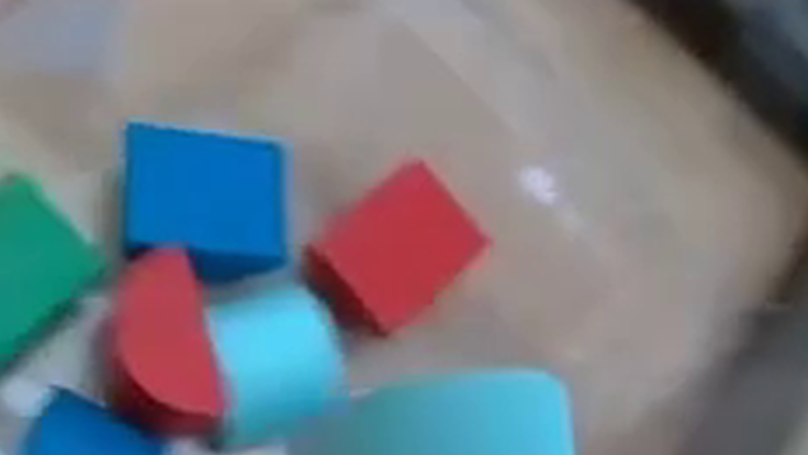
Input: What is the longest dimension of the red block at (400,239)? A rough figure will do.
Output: 42 mm.
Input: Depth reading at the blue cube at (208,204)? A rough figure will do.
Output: 261 mm.
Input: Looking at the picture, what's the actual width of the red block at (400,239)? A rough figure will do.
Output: 29 mm.
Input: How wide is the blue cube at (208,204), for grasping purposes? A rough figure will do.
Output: 37 mm.
